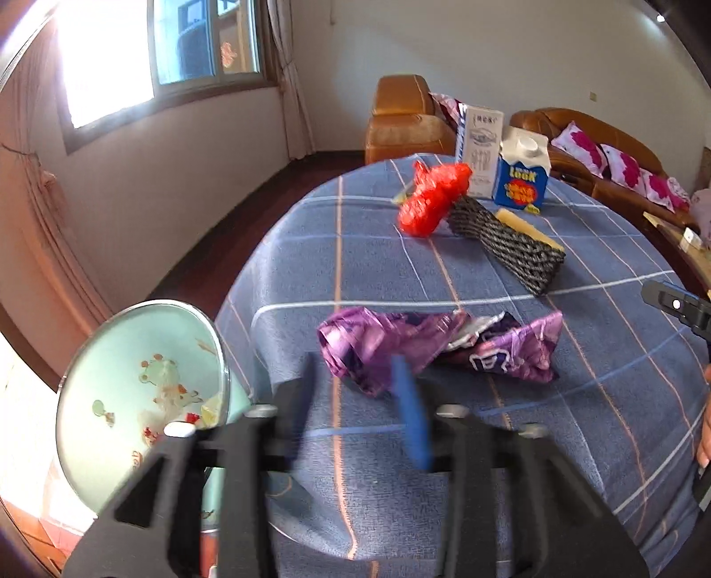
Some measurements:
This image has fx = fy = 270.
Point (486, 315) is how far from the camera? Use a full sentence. Point (486, 315) appears at a camera distance of 0.181m.
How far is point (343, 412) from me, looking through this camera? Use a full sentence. Seen from the camera, point (343, 412) lies at a depth of 0.127m.
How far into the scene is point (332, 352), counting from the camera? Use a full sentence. The camera sees point (332, 352) at a depth of 0.124m.
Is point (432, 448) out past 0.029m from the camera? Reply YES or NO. YES.
